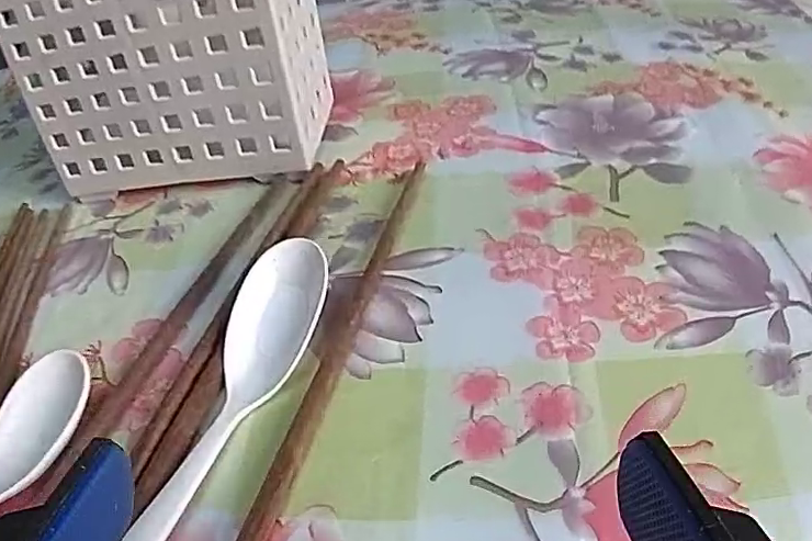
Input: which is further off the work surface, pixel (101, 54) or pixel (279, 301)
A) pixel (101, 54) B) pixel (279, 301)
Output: A
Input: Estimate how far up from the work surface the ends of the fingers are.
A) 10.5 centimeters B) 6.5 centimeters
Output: B
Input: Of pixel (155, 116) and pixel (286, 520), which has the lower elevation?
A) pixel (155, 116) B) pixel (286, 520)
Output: B
